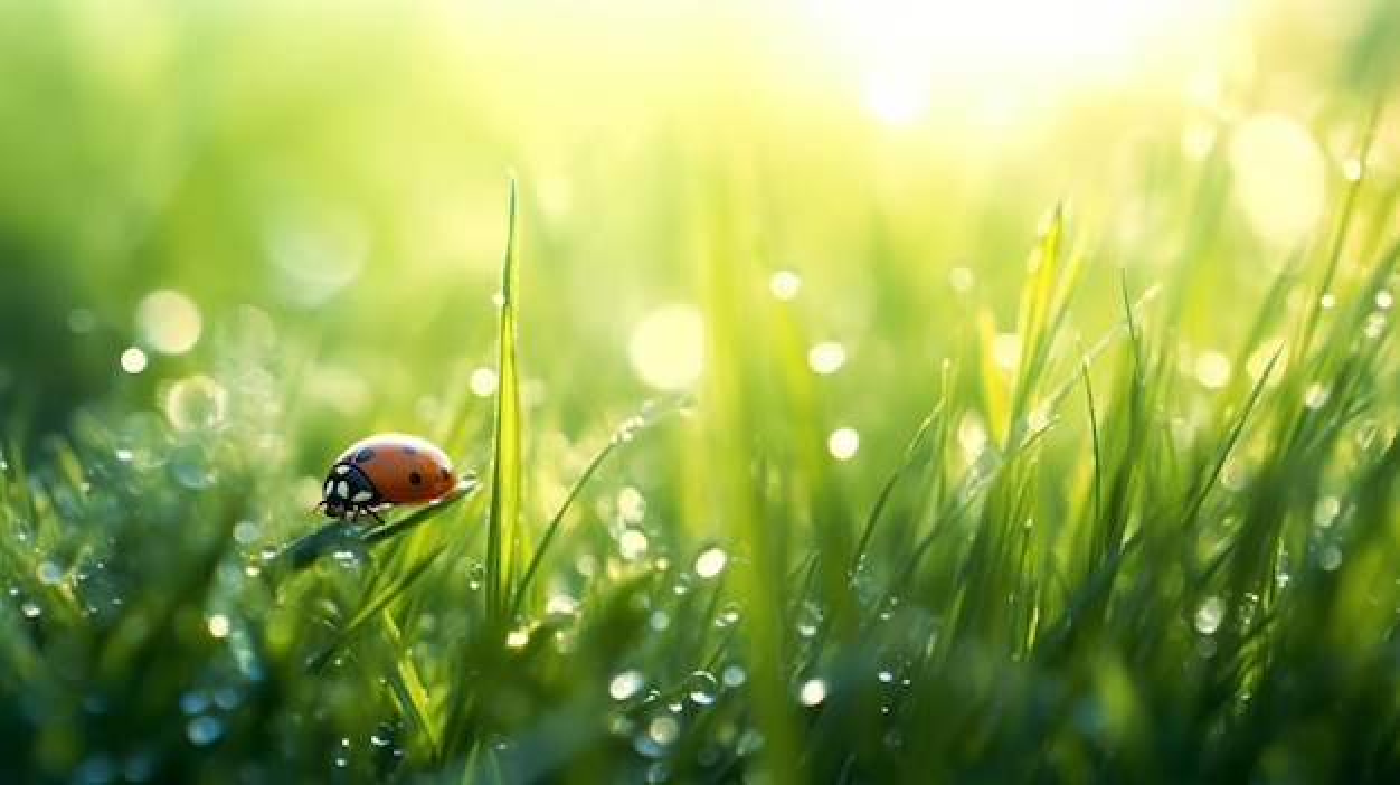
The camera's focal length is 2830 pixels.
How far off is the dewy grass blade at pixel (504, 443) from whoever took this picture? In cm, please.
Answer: about 14.0 centimetres
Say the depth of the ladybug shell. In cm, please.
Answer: about 15.9 centimetres
